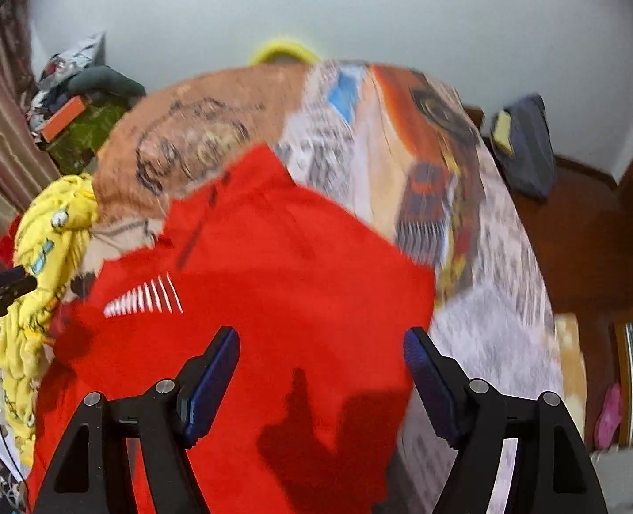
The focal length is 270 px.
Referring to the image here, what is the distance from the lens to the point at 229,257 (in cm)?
25.8

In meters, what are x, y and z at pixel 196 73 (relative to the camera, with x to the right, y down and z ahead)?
(-0.617, -0.951, 1.067)

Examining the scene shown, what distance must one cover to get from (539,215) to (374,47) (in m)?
1.026

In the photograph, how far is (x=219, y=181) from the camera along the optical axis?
35.2 cm

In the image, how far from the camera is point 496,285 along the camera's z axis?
9.56 inches

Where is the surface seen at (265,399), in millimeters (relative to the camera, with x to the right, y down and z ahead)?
(-40, 108, 185)

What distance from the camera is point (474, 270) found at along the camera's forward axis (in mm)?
260

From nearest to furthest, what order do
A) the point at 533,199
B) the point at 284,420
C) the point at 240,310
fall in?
the point at 284,420 < the point at 240,310 < the point at 533,199

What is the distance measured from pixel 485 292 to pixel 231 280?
25.1 centimetres

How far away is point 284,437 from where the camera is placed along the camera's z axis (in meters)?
0.167

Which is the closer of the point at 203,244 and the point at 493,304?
the point at 493,304

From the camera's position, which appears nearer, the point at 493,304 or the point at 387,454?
the point at 387,454

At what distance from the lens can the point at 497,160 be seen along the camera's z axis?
1.053m

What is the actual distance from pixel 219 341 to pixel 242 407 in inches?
4.83

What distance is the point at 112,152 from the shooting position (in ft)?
1.296

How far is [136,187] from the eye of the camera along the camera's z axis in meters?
0.419

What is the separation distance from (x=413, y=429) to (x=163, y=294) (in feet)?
0.856

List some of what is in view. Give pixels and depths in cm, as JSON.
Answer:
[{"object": "bed", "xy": [496, 324], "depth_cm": 20.8}]
